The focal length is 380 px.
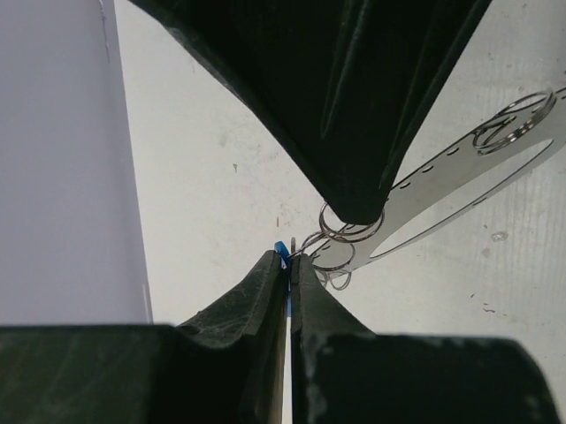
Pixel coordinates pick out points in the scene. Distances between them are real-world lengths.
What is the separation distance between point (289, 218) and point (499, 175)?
0.225 m

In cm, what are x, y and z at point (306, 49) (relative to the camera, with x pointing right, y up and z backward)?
(0.5, 3.7, -8.7)

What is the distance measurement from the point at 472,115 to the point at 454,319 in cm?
16.9

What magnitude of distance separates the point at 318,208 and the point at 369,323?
12.8 cm

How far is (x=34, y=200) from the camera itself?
0.610 m

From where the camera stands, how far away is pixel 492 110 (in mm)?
265

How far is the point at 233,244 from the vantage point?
52.0 centimetres

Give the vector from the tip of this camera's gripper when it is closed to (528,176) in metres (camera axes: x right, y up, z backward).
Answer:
(0.169, 0.044, -0.108)

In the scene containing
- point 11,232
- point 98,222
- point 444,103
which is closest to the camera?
point 444,103

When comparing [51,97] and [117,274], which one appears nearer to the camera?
[51,97]

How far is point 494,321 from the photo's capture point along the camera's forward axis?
294mm

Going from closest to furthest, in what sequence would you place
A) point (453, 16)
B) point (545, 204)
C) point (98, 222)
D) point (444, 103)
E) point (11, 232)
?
point (453, 16)
point (545, 204)
point (444, 103)
point (11, 232)
point (98, 222)

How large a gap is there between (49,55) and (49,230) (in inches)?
10.66

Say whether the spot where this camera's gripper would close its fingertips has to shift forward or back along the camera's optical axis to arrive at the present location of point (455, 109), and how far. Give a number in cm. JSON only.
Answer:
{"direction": "forward", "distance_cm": 13.3}

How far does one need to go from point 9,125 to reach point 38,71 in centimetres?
9.1

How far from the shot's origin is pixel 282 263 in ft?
0.433

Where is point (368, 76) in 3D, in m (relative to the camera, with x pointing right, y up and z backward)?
(0.021, 0.032, -0.091)

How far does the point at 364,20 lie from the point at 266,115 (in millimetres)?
31

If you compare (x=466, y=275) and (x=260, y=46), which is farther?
(x=466, y=275)

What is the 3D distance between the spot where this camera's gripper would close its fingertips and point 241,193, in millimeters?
342

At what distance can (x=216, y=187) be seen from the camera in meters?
0.520

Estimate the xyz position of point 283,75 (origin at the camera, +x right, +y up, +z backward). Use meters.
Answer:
(0.000, 0.032, -0.090)

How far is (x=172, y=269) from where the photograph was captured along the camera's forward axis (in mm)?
659

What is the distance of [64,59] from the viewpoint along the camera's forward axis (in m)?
0.607

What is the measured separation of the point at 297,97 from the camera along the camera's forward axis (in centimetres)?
9.4

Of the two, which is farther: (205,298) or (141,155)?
(141,155)

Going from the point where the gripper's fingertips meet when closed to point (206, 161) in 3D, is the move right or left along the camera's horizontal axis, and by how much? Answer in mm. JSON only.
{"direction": "left", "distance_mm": 105}
